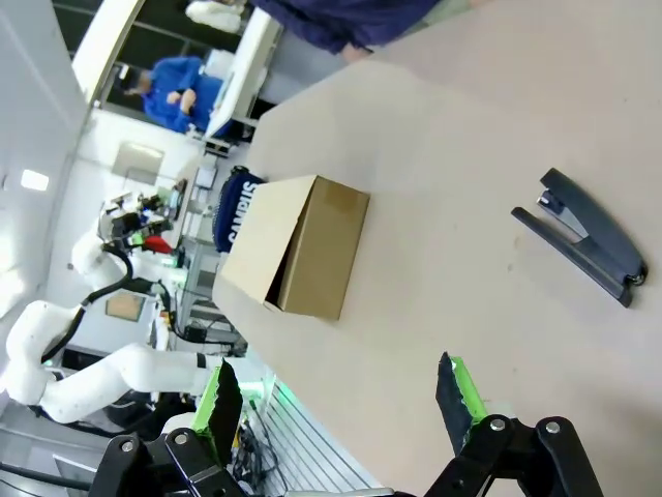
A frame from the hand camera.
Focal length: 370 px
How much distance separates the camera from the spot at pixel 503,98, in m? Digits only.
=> 0.343
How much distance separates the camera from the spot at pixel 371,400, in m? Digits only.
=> 0.423
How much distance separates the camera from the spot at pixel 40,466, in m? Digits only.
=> 2.440
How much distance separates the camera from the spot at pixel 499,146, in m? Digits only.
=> 0.341
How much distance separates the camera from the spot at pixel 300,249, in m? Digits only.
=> 0.478
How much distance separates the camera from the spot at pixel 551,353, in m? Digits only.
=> 0.255
